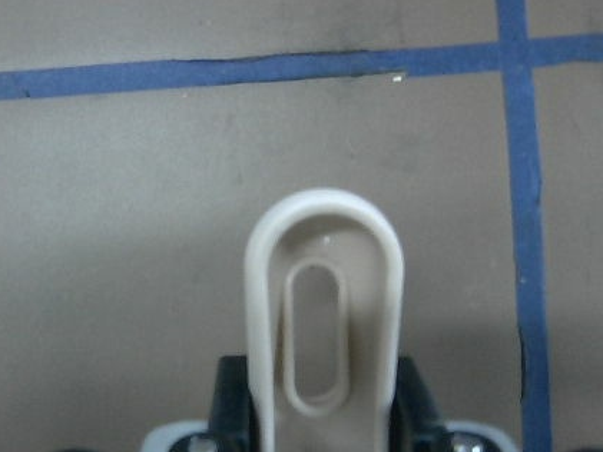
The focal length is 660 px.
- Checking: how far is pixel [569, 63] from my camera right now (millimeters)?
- 231 millimeters
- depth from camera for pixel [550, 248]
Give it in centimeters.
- 23 centimeters
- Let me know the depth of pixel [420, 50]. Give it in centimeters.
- 23 centimeters
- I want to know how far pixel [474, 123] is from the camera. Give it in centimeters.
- 23 centimeters
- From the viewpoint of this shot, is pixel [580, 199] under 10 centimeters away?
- Nope
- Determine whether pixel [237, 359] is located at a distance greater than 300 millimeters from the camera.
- Nope
